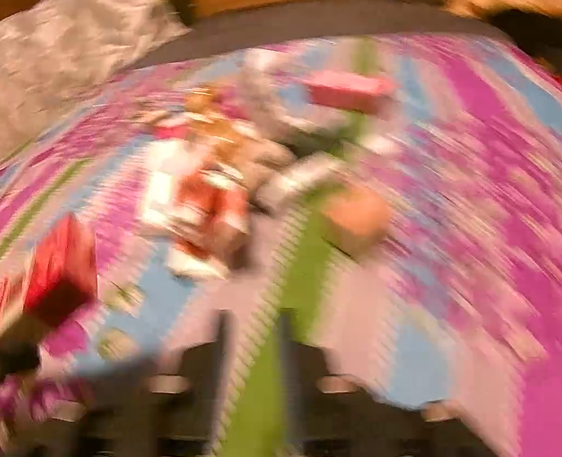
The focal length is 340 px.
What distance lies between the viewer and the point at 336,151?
1.249 ft

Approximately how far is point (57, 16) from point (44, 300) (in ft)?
5.952

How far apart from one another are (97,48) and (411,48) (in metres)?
1.441

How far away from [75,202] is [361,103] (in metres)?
0.434

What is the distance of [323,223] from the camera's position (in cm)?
30.2

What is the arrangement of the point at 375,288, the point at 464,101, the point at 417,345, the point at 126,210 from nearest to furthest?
the point at 417,345, the point at 375,288, the point at 126,210, the point at 464,101

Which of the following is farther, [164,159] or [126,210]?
[126,210]

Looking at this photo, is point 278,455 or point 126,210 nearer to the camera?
point 278,455

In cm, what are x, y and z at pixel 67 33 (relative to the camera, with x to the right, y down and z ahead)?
(-102.0, -97.0, 120.1)

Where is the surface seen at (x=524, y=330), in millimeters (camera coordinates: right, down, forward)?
(172, 69, 182)

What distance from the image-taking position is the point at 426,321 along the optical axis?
211 millimetres

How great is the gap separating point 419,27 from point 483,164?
773 mm

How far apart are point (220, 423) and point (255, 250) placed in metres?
0.151

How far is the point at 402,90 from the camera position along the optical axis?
49.4cm

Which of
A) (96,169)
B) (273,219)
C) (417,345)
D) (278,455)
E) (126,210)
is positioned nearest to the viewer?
(278,455)

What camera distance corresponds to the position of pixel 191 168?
12.00 inches

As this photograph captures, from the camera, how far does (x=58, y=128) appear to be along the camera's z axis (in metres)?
0.765

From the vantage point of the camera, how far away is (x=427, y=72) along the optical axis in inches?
21.48

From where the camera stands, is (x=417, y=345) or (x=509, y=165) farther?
(x=509, y=165)

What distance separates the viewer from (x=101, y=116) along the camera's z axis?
732 millimetres

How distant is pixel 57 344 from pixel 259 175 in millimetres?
249

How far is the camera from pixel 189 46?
1133 mm

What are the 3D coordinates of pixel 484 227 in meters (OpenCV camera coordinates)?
(0.179, -0.001, 0.257)
